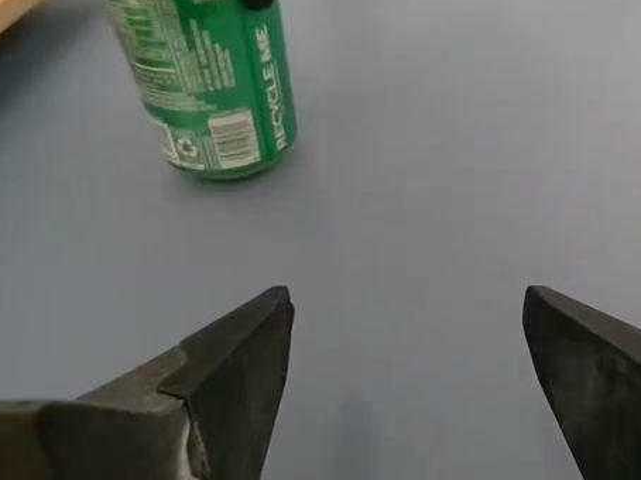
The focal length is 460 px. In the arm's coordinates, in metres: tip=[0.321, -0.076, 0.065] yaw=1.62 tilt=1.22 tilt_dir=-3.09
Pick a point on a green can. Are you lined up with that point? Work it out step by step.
Green can: pixel (196, 23)
Spot straight below the gripper: (397, 419)
Error right in the image ≈ -0.072 m
Error up in the image ≈ 0.102 m
Image right, in the arm's axes = (cos(yaw), sin(yaw)) = (cos(1.62), sin(1.62)) = (-0.049, 0.999)
Image up, in the arm's axes = (-sin(yaw), cos(yaw)) = (-0.999, -0.049)
Move = error right × image right + error up × image up = -0.072 × (-0.049, 0.999) + 0.102 × (-0.999, -0.049) = (-0.098, -0.077) m
New position = tip + move = (0.321, -0.076) + (-0.098, -0.077) = (0.223, -0.153) m
Length of the move = √((-0.098)² + (-0.077)²) = 0.125 m
Lined up (within 0.02 m)? 0.125 ≥ 0.02, so no
